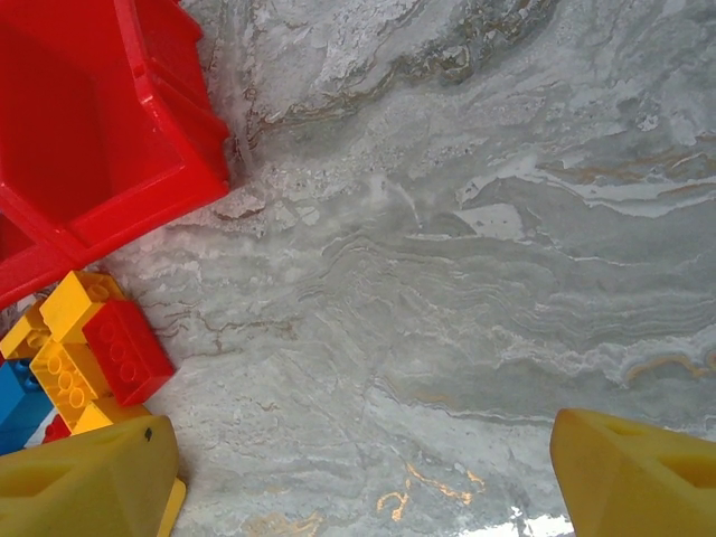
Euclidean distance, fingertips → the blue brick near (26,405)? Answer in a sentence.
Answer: From the end effector fingertips to the blue brick near (26,405) it is 0.313 m.
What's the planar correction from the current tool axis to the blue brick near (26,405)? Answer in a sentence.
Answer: In the gripper frame, pointing the fingers straight at the blue brick near (26,405) calls for a shift of 0.229 m left and 0.140 m down.
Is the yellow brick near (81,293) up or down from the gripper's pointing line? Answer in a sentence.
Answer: In the gripper frame, pointing straight at the yellow brick near (81,293) requires the gripper to move down.
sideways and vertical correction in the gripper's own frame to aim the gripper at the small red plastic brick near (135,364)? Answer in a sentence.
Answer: The sideways and vertical offset from the gripper's axis to the small red plastic brick near (135,364) is 0.142 m left and 0.099 m down.
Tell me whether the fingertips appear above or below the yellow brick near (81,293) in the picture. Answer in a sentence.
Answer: The fingertips appear below the yellow brick near (81,293) in the picture.
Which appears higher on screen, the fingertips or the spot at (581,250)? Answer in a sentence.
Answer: The spot at (581,250) is higher in the image.
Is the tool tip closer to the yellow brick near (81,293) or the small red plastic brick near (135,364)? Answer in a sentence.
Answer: For the yellow brick near (81,293) versus the small red plastic brick near (135,364), the item nearer the tool tip is the small red plastic brick.
